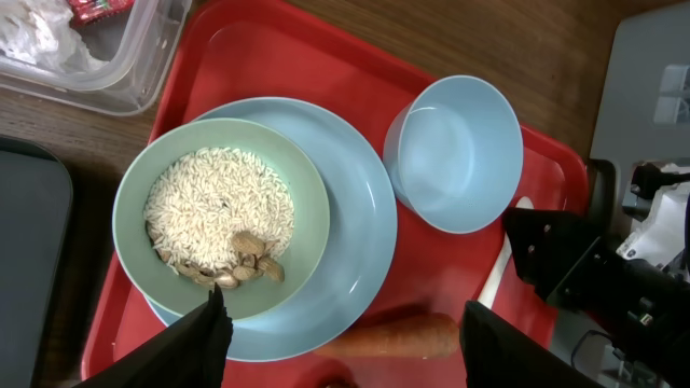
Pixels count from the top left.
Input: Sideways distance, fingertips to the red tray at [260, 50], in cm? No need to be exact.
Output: 6 centimetres to the left.
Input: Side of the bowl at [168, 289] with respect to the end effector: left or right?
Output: Left.
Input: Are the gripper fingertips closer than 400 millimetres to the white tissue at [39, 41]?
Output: Yep.
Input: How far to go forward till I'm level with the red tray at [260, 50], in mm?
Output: Approx. 197 millimetres.
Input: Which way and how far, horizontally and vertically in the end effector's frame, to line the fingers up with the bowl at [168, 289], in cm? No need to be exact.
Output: 10 centimetres to the left and 7 centimetres down.
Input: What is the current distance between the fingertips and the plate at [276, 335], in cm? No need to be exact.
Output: Approx. 19 centimetres.
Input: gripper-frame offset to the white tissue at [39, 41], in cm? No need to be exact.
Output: 16 centimetres to the left, 6 centimetres up and 13 centimetres forward.
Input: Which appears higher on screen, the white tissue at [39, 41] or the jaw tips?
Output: The white tissue at [39, 41].
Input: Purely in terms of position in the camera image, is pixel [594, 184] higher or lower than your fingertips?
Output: Higher.
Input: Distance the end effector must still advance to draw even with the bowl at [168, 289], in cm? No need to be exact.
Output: Approx. 9 centimetres.
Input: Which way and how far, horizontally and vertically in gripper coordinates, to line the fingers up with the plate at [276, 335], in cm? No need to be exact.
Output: 5 centimetres to the left and 14 centimetres down.
